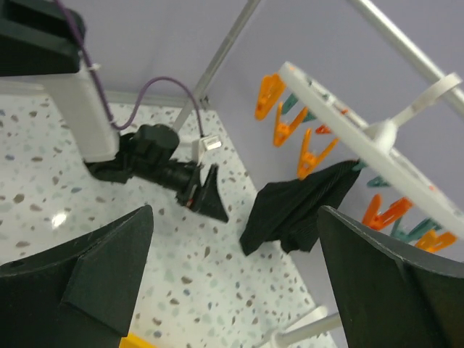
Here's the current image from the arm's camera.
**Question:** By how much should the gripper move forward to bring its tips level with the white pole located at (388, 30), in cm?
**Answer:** 31.2

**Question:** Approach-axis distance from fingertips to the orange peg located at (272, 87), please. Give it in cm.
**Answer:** 25.2

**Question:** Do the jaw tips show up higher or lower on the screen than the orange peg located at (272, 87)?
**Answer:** lower

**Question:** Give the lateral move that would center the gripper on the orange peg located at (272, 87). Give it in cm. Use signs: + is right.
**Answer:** +4.8

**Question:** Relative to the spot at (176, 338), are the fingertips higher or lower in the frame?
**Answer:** higher

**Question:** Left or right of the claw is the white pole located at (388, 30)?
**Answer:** right

